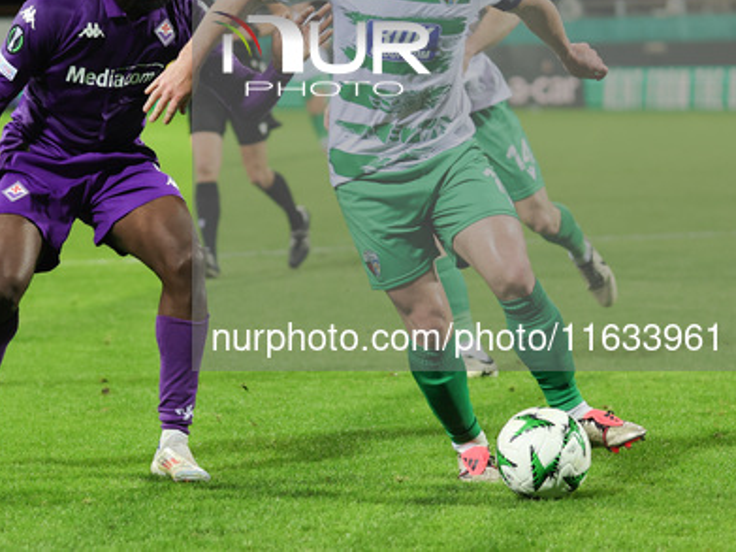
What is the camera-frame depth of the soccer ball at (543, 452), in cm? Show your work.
Opposite edges: (495, 452), (591, 452)
True size across the view ≈ 28.0 cm
Size in pixels = 591 - 495 = 96 px
Focal length ≈ 2890 px
Depth = focal length · true size / size in pixels = 2890 · 28.0 / 96 = 842.9 cm
